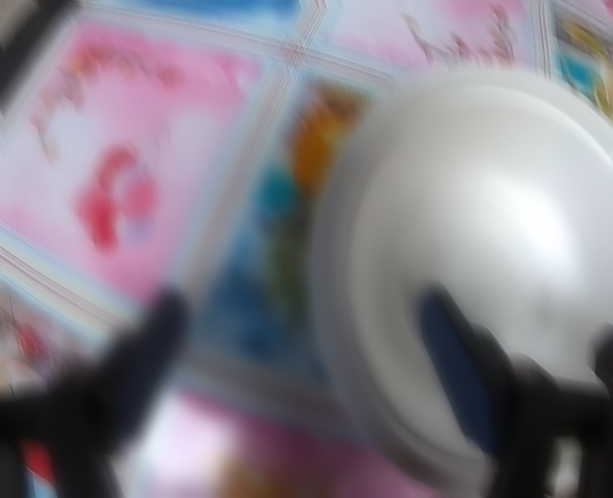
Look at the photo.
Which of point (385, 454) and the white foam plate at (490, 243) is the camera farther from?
the white foam plate at (490, 243)
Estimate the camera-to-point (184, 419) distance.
5.4 inches
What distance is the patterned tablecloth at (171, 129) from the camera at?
6.4 inches
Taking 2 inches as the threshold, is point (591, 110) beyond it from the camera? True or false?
true
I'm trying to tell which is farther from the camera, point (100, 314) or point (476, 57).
point (476, 57)
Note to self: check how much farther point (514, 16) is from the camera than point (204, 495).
2.6 inches
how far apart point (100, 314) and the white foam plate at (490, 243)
6.6 inches
